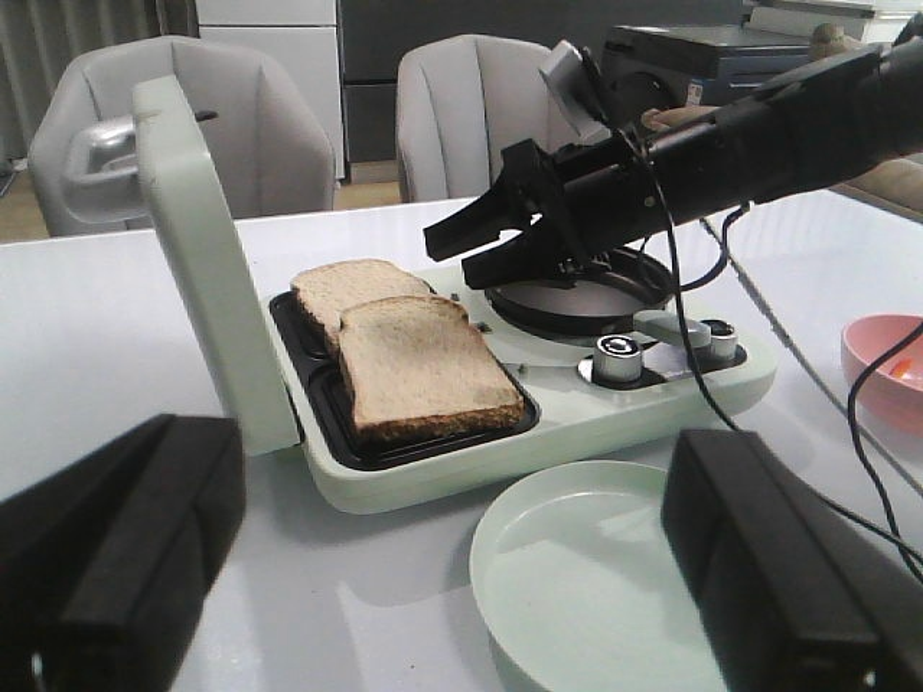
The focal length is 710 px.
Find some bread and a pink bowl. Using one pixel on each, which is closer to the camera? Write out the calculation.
Bread: at (424, 378), depth ≈ 45.1 cm
Pink bowl: at (891, 392), depth ≈ 49.9 cm
Depths: 45.1 < 49.9
Closer: bread
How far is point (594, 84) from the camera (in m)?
0.42
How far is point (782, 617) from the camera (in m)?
0.07
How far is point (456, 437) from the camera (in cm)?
42.7
